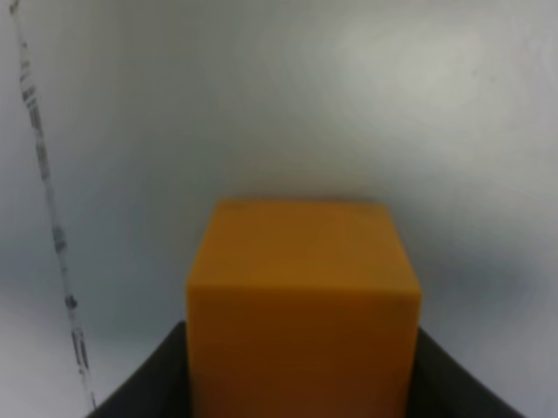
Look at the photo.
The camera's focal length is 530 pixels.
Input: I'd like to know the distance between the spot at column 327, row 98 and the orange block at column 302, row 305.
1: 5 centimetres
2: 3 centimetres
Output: 1
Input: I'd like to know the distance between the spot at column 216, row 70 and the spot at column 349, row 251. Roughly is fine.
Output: 5 centimetres
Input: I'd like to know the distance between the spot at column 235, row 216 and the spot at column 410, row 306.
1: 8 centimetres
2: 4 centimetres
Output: 2
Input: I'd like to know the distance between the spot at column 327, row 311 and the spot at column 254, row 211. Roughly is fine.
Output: 4 centimetres
